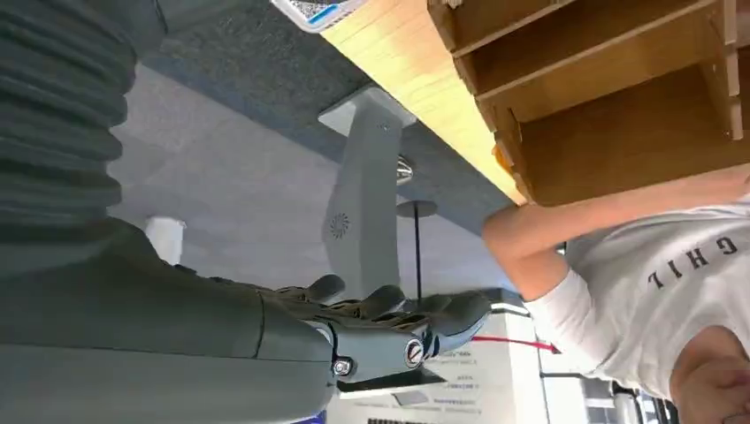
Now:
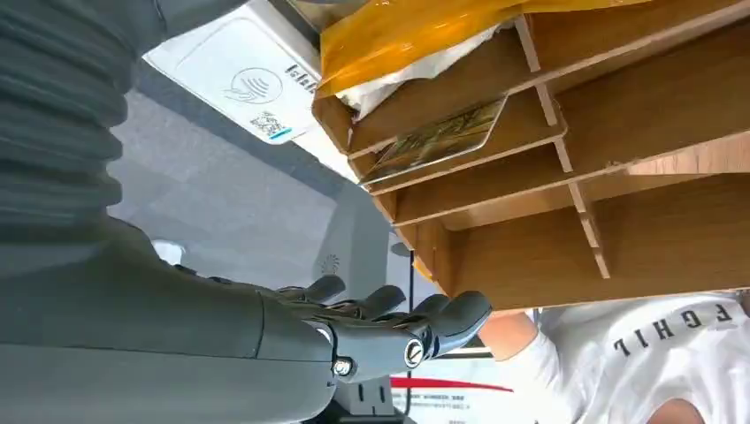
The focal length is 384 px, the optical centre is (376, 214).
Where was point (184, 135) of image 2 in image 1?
[177, 101]
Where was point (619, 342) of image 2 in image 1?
[653, 274]
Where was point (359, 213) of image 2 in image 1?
[366, 170]
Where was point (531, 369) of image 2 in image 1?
[563, 308]
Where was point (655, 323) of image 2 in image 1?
[689, 253]
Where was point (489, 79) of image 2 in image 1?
out of view
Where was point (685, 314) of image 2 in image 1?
[720, 241]
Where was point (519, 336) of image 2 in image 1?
[550, 275]
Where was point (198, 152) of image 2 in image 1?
[193, 119]
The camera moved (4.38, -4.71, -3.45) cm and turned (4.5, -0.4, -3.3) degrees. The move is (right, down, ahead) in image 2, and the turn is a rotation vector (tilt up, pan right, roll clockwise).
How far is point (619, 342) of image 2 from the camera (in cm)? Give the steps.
Match in image 1: (653, 274)
Lens distortion: small
Without the rotation = (653, 274) rotated by (-4.5, 0.4, 3.3) degrees = (657, 322)
Disparity in x = 657 - 619 = 38 px
Pixels from centre = 657 - 376 = 281 px
Depth = (focal length * move right - pixels from centre * move ahead) / disparity = (384 * 4.38 - 281 * (-3.45)) / 38 = (1681.92 - (-969.45)) / 38 = 2651.37 / 38 = 69.8 cm
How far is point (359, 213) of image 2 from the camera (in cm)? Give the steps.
Match in image 1: (366, 170)
Lens distortion: small
Without the rotation = (366, 170) rotated by (-4.5, 0.4, 3.3) degrees = (370, 200)
Disparity in y = 200 - 213 = -13 px
Pixels from centre = 200 - 214 = -14 px
Depth = (focal length * move down - pixels from centre * move ahead) / disparity = (384 * (-4.71) - (-14) * (-3.45)) / (-13) = (-1808.64 - 48.3) / (-13) = -1856.94 / (-13) = 142.8 cm
